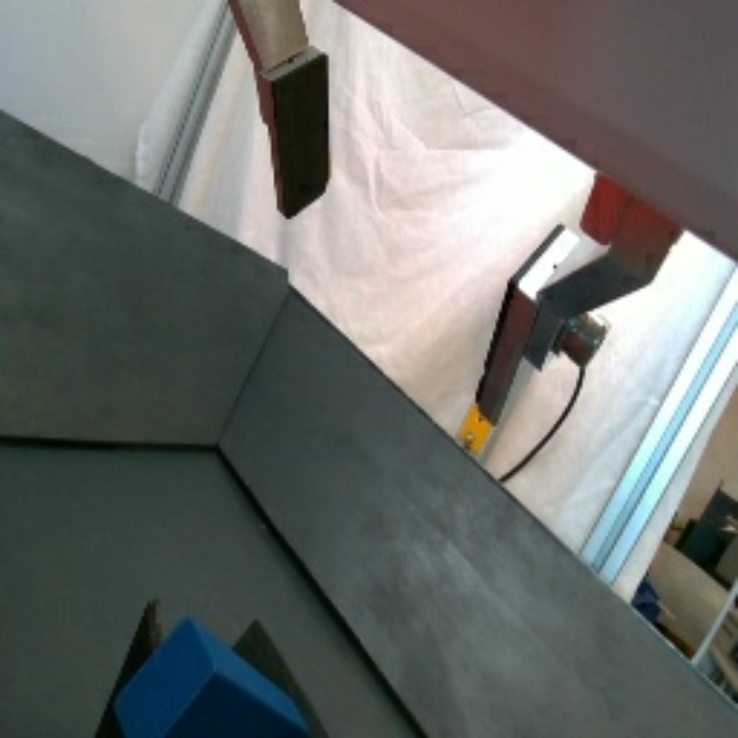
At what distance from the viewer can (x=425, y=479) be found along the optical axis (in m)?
0.498

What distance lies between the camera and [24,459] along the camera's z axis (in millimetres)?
352

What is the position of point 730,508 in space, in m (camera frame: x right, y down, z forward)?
(2.788, 0.774, 3.363)

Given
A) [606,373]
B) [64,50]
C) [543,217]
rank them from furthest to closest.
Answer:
[64,50] → [543,217] → [606,373]

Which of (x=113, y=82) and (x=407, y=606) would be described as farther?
(x=113, y=82)

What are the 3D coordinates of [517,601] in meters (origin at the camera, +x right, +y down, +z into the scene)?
(0.150, 0.164, 0.428)

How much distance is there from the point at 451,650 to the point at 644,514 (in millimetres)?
245

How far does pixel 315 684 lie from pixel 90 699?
0.534 ft

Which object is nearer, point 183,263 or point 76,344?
point 76,344

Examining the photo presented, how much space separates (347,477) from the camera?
50.0 cm

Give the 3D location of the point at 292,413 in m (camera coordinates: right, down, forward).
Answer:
(-0.082, 0.038, 0.547)

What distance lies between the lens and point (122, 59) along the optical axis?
84.1 cm

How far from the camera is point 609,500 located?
0.507m

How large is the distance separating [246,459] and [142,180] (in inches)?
25.52

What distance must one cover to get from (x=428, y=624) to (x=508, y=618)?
2.99 inches

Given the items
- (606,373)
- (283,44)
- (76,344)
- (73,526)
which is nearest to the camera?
(283,44)

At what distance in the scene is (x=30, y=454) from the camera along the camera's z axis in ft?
1.184

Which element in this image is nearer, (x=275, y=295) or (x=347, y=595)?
(x=347, y=595)

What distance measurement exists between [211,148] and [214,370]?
0.520 metres

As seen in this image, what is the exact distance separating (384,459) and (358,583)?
4.44 inches

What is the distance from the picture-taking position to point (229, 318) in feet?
1.849

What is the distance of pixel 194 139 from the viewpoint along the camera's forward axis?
3.056 ft

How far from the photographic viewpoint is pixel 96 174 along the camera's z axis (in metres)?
0.437
